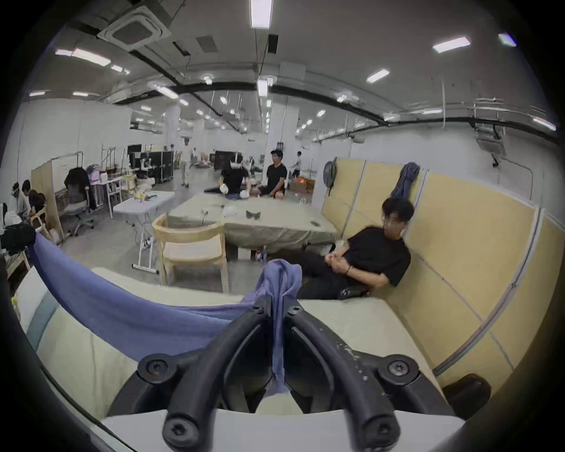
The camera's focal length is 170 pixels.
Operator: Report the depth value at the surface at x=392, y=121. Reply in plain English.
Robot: Along the camera's viewing axis, the surface at x=392, y=121 is 498.6 cm out.
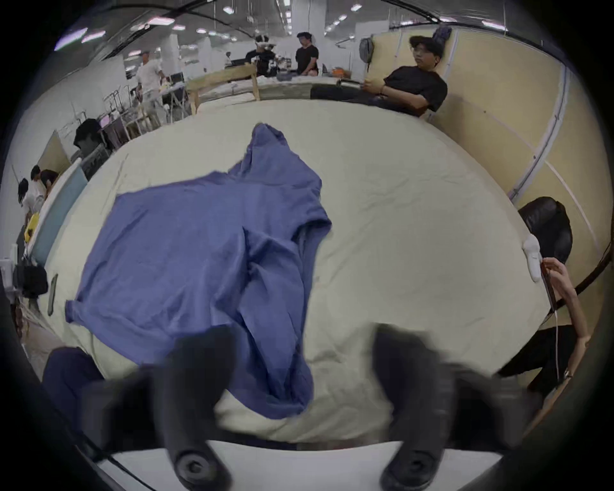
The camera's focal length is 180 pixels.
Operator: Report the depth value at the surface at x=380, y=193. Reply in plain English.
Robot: Along the camera's viewing axis, the surface at x=380, y=193 is 31.9 cm out.
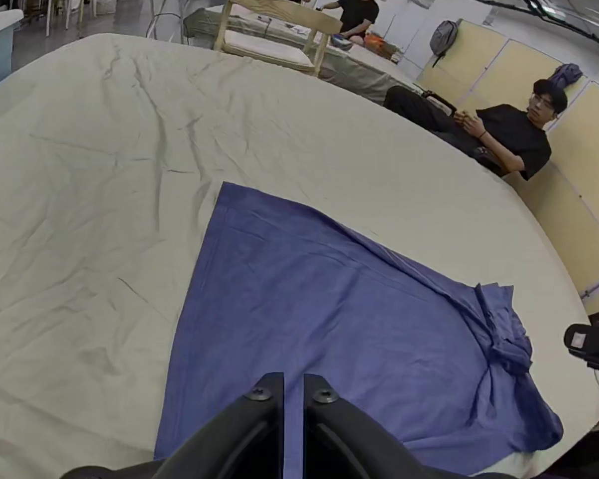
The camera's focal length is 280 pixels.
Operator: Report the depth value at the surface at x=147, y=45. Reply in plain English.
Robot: Along the camera's viewing axis, the surface at x=147, y=45 is 68.3 cm out.
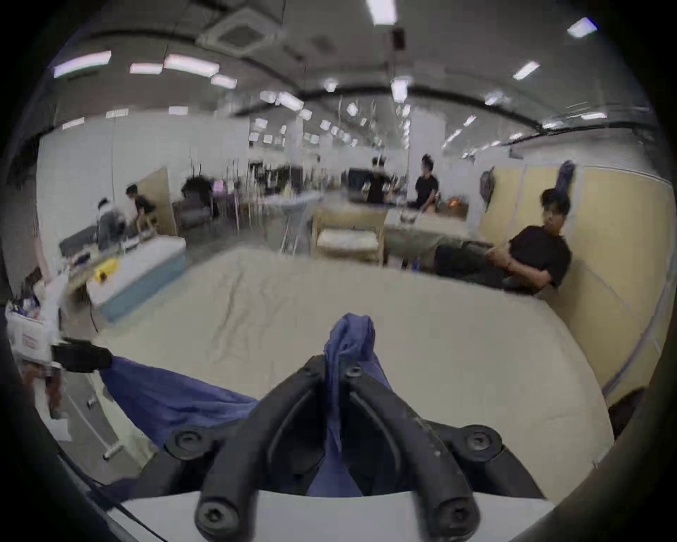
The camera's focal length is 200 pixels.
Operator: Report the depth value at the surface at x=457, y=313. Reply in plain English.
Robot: Along the camera's viewing axis, the surface at x=457, y=313 is 68.9 cm out.
